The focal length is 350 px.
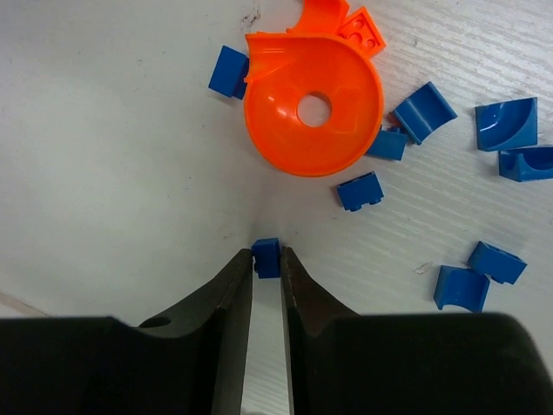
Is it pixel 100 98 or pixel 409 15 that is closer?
pixel 409 15

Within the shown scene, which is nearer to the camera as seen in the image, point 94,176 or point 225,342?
point 225,342

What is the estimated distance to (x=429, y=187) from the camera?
133 mm

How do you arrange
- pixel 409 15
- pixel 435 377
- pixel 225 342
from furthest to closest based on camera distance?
pixel 409 15 > pixel 225 342 > pixel 435 377

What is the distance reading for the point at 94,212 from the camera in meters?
0.167

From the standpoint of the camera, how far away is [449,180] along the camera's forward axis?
0.430 feet

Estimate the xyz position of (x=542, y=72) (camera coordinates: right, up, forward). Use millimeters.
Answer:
(91, 46, 117)

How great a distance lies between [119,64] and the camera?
0.146 m

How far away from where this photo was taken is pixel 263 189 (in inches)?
5.78

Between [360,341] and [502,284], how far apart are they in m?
0.135

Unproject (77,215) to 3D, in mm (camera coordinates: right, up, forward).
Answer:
(-99, -4, 170)

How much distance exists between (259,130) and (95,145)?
8.5 cm

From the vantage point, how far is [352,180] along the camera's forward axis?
0.440ft

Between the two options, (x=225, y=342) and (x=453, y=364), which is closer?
(x=453, y=364)

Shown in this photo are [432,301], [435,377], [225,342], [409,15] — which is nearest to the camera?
[435,377]

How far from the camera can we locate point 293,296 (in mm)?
90

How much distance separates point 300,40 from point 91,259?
0.473 ft

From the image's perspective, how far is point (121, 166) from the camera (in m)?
0.158

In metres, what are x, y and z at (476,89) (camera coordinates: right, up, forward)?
(0.072, 0.042, 0.122)

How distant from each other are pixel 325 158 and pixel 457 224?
60mm

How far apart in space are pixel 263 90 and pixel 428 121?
0.060 m

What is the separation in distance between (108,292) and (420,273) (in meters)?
0.152

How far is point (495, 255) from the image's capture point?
12.9cm
